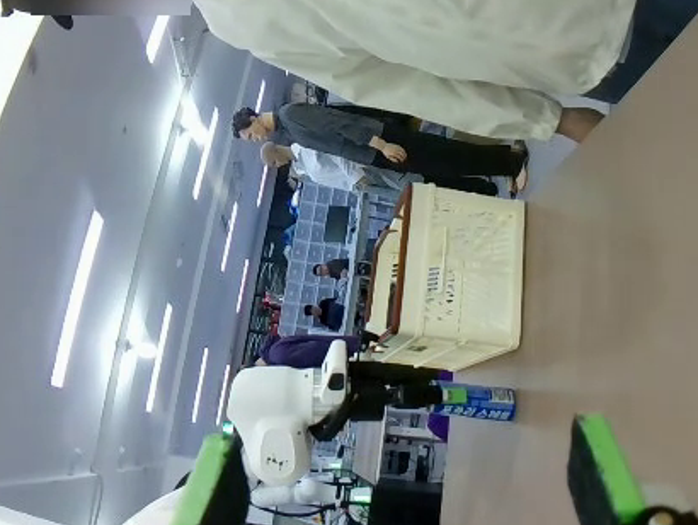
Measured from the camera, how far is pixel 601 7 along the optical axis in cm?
69.9

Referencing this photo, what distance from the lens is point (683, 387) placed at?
1.695 feet

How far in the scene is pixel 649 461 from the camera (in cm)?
55.0

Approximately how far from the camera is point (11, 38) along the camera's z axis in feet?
7.725

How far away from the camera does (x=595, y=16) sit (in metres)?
0.708

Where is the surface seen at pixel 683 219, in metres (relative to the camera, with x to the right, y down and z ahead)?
(0.335, -0.042, 0.559)

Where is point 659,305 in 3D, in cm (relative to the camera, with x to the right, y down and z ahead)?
(32.1, 4.6, 58.6)

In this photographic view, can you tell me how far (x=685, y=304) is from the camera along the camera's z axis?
21.04 inches

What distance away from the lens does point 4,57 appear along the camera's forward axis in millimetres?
2322

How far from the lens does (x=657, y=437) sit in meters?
0.546

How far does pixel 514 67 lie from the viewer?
0.786m

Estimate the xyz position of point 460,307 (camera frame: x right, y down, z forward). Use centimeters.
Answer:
(17.3, 7.0, 95.0)
